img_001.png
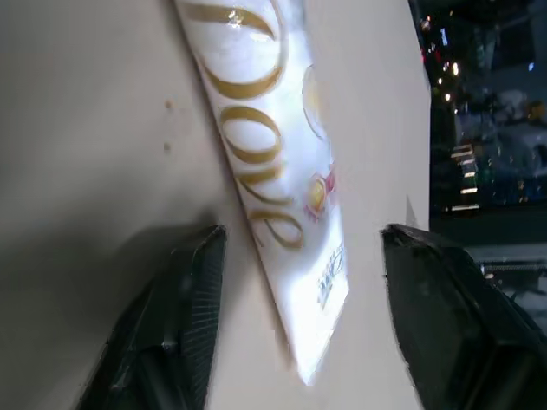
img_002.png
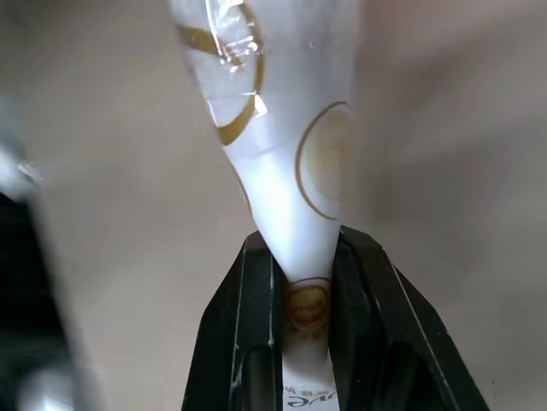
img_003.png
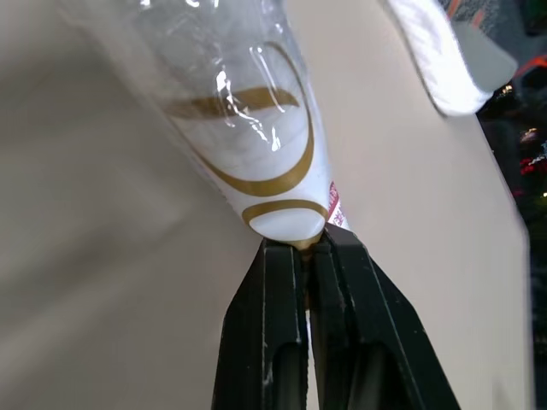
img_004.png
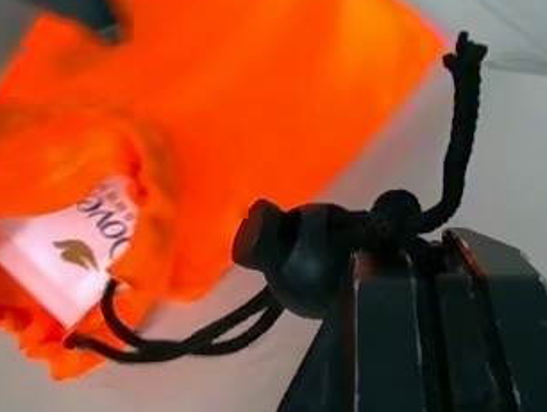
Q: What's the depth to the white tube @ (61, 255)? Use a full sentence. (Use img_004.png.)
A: The white tube @ (61, 255) lies at roughly 21cm from the camera.
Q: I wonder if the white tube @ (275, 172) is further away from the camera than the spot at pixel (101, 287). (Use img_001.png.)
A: yes
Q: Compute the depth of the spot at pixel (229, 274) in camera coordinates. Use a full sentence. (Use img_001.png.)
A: The depth of the spot at pixel (229, 274) is 11cm.
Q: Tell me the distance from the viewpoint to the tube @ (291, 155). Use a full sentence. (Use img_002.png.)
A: From where the picture was taken, the tube @ (291, 155) is about 6cm away.
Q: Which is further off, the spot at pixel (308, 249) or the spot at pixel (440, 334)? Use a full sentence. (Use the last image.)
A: Of the spot at pixel (308, 249) and the spot at pixel (440, 334), the camera is farther from the spot at pixel (308, 249).
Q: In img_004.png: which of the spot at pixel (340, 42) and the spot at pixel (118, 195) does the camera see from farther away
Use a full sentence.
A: Between the spot at pixel (340, 42) and the spot at pixel (118, 195), the one lying at greater depth is the spot at pixel (340, 42).
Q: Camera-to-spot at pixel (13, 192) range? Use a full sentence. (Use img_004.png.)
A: The distance between the lens and the spot at pixel (13, 192) is 20cm.
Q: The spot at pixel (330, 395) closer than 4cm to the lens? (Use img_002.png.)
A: no
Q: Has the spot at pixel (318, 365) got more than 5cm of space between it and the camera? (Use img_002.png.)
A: yes
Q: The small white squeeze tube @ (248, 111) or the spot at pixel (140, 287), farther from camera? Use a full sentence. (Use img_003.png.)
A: Between the small white squeeze tube @ (248, 111) and the spot at pixel (140, 287), the more distant from the lens is the spot at pixel (140, 287).
